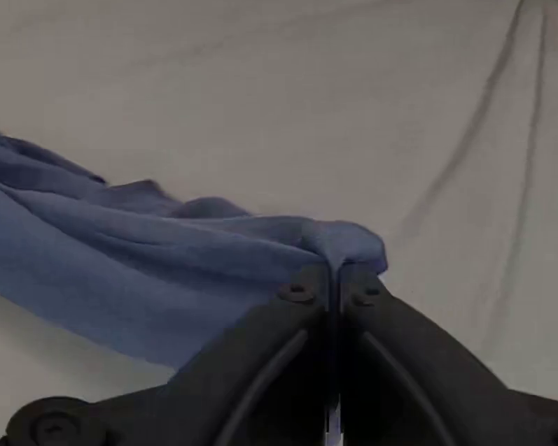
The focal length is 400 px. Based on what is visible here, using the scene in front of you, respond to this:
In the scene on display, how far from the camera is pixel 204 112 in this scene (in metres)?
0.356

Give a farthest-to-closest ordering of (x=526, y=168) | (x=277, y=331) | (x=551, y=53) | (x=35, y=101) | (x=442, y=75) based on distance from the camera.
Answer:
(x=551, y=53) → (x=442, y=75) → (x=526, y=168) → (x=35, y=101) → (x=277, y=331)

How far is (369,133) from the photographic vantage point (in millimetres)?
379

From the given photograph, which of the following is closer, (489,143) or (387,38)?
(489,143)

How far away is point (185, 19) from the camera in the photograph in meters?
0.402

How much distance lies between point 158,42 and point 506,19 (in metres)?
0.576

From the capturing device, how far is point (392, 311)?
0.090m

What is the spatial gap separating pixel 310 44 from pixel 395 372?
418mm

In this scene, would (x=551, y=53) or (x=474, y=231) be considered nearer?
(x=474, y=231)

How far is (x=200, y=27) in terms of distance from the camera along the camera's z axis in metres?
0.402

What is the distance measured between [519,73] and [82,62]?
0.570 meters

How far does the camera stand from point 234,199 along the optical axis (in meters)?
0.325

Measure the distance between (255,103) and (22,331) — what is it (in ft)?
0.931

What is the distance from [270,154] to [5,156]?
21.9 centimetres

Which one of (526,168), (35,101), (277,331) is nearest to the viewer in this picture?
(277,331)

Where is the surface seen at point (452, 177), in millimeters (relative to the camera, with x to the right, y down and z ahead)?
(172, -40, 371)

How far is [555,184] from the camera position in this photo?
0.391 metres

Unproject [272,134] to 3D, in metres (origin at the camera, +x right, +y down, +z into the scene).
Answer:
(-0.006, -0.080, 0.359)

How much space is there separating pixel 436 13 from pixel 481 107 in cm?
19.5

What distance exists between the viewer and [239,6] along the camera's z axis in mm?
428

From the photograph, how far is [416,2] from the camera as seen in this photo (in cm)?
50.6

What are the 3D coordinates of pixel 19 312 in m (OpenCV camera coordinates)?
(-0.188, 0.078, 0.256)

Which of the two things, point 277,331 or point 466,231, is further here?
point 466,231
